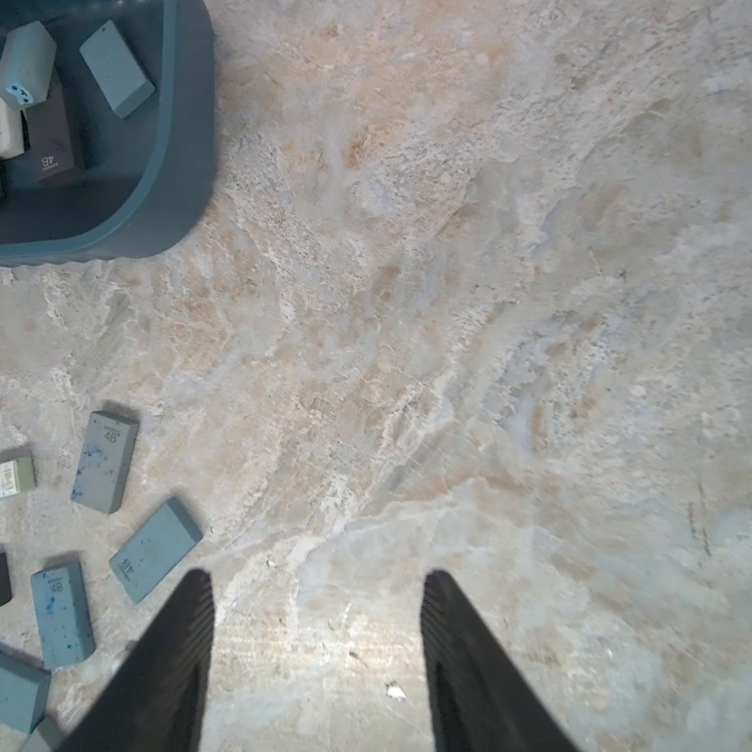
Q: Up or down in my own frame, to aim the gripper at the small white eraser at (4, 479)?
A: It's down in the gripper's frame.
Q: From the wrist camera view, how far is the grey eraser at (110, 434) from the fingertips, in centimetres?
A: Around 18.8 cm to the grey eraser at (110, 434).
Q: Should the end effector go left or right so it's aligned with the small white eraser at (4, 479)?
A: Pretty sure it's left.
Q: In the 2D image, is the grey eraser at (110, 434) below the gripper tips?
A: No.
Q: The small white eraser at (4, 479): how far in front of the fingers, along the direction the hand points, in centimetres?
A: Around 13.4 cm to go.
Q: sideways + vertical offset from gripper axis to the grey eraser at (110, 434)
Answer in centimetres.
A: The gripper should go 11.0 cm left and 7.1 cm down.
